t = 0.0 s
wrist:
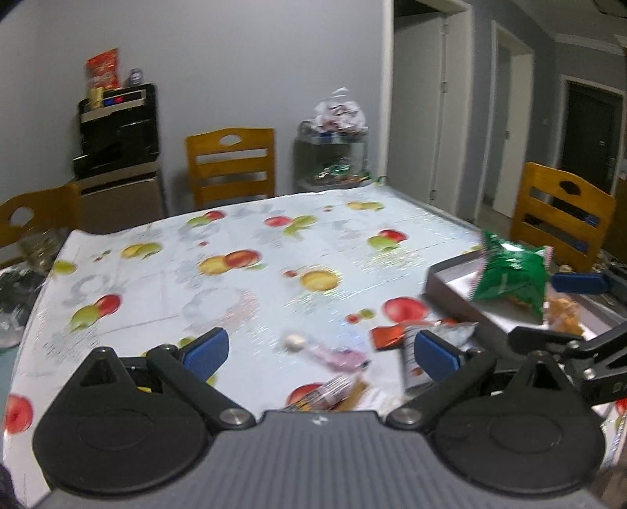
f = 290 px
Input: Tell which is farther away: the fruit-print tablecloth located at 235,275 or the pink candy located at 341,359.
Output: the fruit-print tablecloth
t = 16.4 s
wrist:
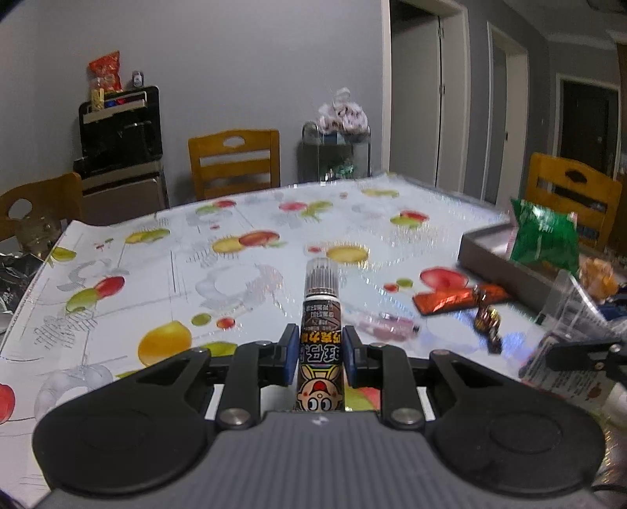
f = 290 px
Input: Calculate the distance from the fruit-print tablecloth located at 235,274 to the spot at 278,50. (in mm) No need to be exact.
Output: 1437 mm
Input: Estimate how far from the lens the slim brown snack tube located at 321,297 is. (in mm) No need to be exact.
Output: 158 mm
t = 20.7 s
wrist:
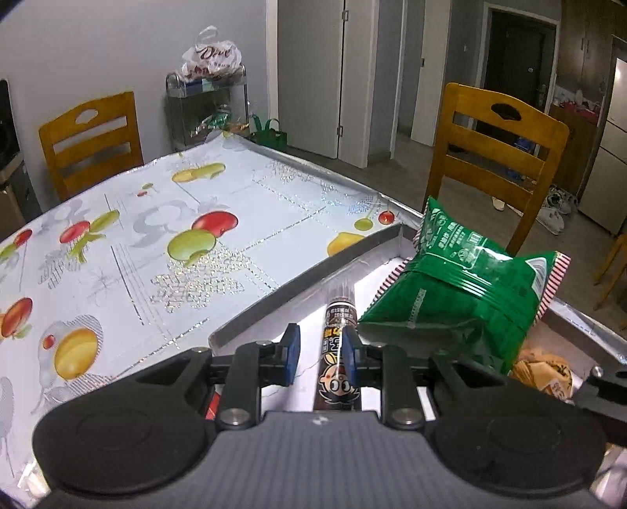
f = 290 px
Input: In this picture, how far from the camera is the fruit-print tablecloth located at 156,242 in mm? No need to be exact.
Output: 289 mm
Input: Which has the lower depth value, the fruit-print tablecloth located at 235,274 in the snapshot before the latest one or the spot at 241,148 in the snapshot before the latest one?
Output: the fruit-print tablecloth located at 235,274 in the snapshot before the latest one
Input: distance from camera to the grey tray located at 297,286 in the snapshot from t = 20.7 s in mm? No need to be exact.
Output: 203 mm
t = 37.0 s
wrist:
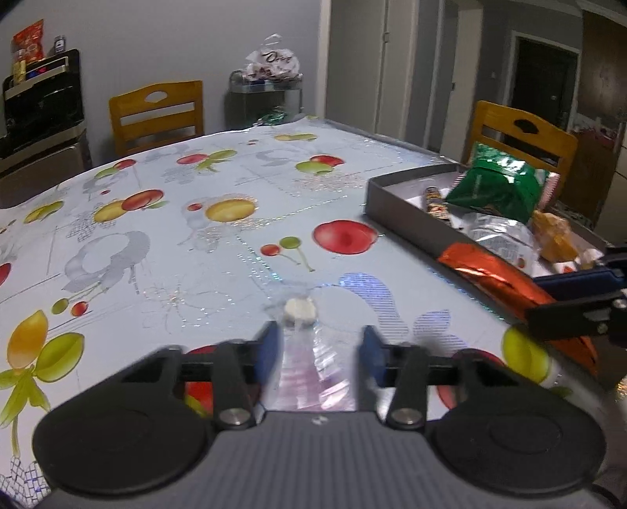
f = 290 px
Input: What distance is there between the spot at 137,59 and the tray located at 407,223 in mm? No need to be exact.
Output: 1402 mm
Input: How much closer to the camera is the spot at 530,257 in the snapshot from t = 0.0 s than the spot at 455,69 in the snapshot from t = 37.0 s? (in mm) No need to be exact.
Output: 2216 mm
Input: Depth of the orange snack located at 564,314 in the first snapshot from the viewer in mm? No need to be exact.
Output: 271 mm
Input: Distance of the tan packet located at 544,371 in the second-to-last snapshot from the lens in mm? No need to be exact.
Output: 123 mm
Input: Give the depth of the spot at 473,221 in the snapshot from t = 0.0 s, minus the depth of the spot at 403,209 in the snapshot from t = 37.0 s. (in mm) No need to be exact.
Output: 2363 mm
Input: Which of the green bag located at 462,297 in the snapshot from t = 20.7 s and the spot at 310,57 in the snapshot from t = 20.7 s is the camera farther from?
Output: the spot at 310,57 in the snapshot from t = 20.7 s
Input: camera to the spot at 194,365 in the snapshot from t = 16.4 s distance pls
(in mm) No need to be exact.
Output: 85 mm
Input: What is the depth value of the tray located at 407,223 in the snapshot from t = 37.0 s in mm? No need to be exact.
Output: 255 mm
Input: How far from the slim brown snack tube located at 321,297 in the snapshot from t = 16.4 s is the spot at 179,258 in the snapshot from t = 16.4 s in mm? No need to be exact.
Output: 294 mm
